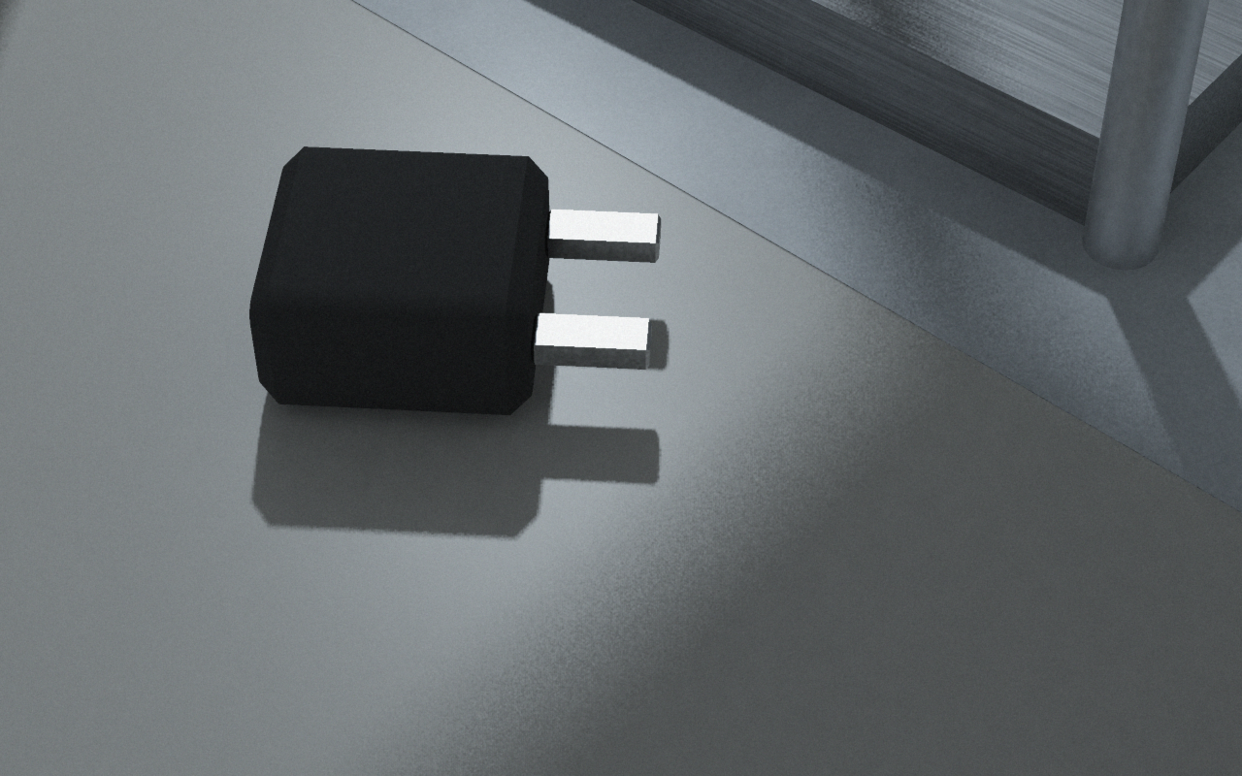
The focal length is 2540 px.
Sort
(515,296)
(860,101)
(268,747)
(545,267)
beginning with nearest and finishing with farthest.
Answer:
(268,747), (515,296), (545,267), (860,101)

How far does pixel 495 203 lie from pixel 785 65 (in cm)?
7.4

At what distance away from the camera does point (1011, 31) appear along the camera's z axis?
0.40 m

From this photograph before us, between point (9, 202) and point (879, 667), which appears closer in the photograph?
point (879, 667)

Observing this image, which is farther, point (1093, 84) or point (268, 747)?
point (1093, 84)

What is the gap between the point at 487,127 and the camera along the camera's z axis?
409 mm

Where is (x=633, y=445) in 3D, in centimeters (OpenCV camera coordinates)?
(0.2, 0.8, 36.1)

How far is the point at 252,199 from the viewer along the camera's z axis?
39.7 cm

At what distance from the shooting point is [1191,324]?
377mm

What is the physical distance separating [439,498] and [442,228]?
0.126 feet

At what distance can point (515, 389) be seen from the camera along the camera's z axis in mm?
358

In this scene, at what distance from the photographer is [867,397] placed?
367 mm

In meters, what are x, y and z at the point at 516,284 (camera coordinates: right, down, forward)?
(-0.015, -0.014, 0.353)

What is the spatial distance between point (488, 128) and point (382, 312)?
68 mm

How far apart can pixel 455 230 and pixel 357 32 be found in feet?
0.26

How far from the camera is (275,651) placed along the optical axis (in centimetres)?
33.6

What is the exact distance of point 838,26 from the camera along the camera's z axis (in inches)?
15.83
